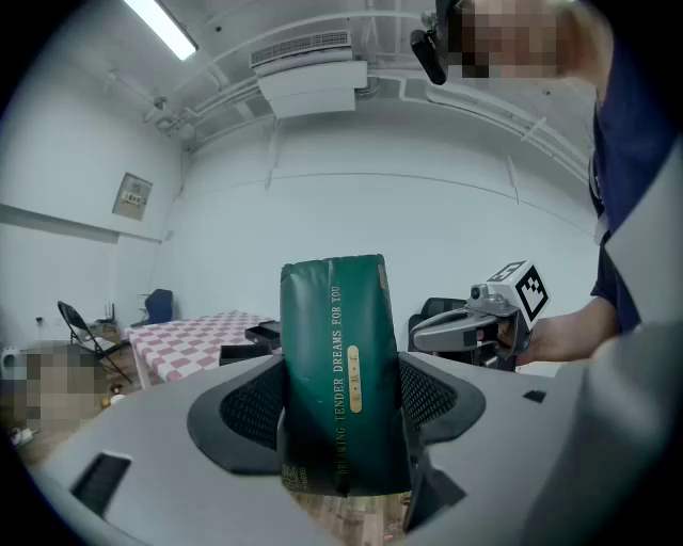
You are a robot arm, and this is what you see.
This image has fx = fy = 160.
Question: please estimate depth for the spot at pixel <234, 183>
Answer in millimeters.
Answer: I'd say 1573 millimeters.

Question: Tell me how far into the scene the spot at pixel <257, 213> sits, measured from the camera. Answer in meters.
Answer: It's roughly 1.48 meters from the lens.

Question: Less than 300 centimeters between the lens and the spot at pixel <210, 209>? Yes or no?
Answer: Yes

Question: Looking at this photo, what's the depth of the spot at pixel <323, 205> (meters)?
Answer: 1.37 meters, roughly.

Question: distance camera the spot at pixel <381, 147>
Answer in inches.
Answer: 52 inches, roughly.

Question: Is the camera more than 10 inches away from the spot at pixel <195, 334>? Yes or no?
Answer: Yes

